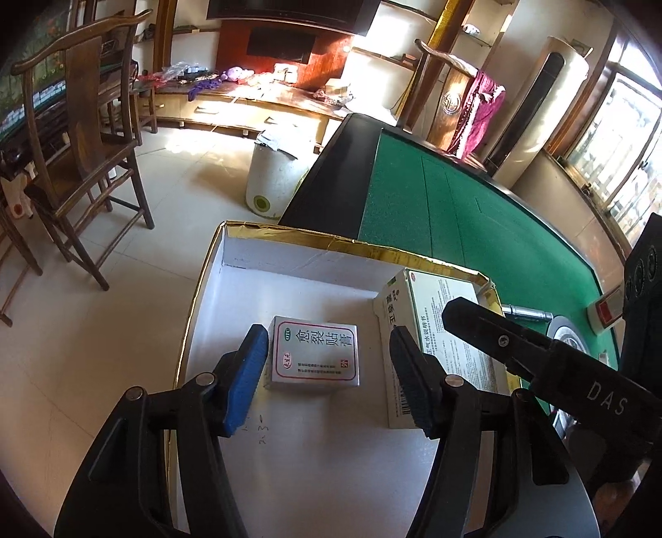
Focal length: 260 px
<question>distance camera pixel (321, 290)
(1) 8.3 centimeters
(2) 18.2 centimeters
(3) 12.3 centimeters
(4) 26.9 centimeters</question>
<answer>(2) 18.2 centimeters</answer>
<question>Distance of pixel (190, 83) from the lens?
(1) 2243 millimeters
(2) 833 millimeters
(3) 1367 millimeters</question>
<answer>(3) 1367 millimeters</answer>
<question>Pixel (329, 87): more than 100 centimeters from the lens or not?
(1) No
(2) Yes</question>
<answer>(2) Yes</answer>
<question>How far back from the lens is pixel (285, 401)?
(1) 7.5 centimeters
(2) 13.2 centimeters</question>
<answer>(2) 13.2 centimeters</answer>
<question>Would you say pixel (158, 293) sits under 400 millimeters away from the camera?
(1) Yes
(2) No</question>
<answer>(2) No</answer>
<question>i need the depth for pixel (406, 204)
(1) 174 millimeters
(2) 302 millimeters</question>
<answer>(2) 302 millimeters</answer>
